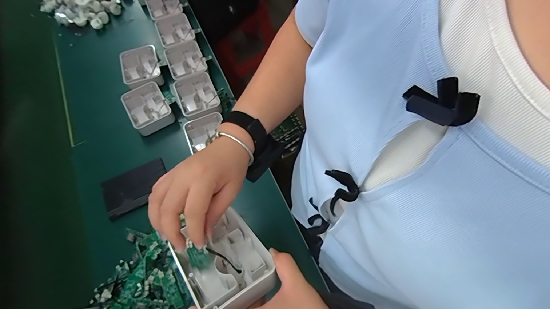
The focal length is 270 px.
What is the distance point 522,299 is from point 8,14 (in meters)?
1.45

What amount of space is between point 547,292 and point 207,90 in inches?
28.82

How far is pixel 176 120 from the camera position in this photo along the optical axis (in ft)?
2.37

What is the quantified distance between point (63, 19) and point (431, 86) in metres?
1.08

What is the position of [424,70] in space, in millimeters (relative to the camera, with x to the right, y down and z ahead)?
(99, -55, 181)

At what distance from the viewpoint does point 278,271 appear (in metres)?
0.32

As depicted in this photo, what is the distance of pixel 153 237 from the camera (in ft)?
1.93

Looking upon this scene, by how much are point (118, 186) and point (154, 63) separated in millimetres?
368

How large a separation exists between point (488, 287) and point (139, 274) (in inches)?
21.25

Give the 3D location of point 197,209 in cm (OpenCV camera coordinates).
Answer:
(-8.1, 5.8, 28.6)

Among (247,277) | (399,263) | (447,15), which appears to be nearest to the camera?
(447,15)

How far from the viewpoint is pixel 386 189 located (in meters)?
0.21

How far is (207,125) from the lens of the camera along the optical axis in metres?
0.70

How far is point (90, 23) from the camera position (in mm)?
834

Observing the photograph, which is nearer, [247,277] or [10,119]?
[247,277]

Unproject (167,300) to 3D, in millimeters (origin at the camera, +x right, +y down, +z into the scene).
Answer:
(-185, 253, 475)

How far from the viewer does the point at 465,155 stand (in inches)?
6.74

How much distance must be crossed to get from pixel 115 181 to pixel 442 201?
0.68 meters

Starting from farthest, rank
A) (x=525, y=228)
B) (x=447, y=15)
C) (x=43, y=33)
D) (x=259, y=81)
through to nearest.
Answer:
(x=43, y=33) > (x=259, y=81) > (x=447, y=15) > (x=525, y=228)

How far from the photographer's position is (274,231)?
714mm

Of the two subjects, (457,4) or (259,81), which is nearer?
(457,4)

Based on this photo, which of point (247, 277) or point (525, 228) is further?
point (247, 277)

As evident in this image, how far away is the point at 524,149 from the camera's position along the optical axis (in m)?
0.15
